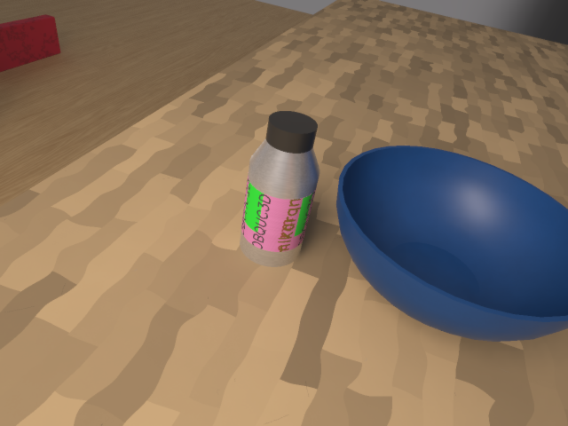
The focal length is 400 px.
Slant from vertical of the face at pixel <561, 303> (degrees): 32°
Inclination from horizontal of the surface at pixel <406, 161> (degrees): 78°
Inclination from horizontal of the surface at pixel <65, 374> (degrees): 0°
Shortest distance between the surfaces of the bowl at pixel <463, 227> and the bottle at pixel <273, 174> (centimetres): 1.4 centimetres
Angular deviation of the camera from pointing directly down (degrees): 53°
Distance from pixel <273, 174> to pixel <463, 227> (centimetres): 18.4 centimetres
